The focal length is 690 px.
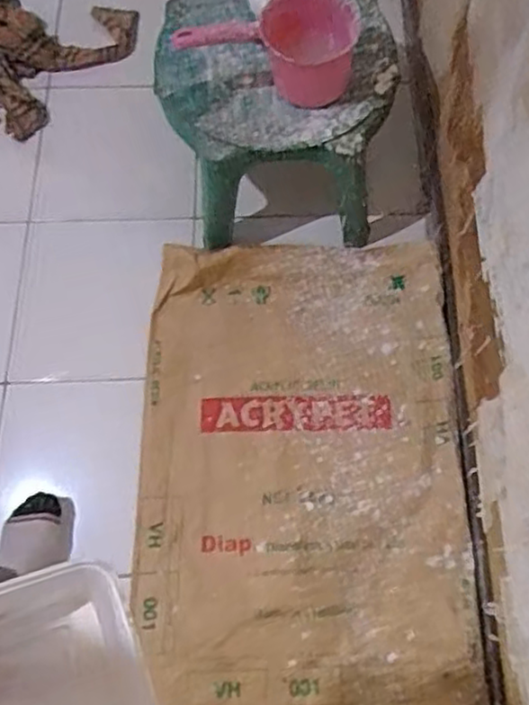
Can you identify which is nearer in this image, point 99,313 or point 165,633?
point 165,633

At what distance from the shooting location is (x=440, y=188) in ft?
3.78

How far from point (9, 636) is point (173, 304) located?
76.8 cm

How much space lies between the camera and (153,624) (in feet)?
3.46

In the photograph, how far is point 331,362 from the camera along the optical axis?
1.15 metres

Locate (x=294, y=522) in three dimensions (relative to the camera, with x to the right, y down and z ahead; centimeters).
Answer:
(4.6, 25.1, 106.0)

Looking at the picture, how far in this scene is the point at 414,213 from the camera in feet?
3.99

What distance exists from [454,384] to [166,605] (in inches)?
21.61

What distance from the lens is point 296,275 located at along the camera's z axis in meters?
1.17

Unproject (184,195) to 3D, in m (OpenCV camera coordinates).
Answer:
(-0.144, -0.286, 1.244)

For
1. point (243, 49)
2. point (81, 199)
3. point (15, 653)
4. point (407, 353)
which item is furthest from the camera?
point (81, 199)

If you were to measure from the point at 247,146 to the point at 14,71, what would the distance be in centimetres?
60.5

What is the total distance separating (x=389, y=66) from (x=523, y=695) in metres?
0.87

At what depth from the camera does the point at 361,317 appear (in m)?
1.16

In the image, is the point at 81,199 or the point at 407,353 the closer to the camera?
the point at 407,353

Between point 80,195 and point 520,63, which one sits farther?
point 80,195

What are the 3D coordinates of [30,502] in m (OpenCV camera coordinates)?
(-0.347, 0.219, 1.083)

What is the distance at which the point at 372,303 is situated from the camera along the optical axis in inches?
45.69

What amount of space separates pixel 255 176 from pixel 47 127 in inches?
17.14

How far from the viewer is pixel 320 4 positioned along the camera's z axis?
89.7 cm

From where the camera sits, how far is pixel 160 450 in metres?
1.14

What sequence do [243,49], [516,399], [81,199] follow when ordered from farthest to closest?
[81,199], [243,49], [516,399]

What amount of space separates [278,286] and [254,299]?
4.8cm
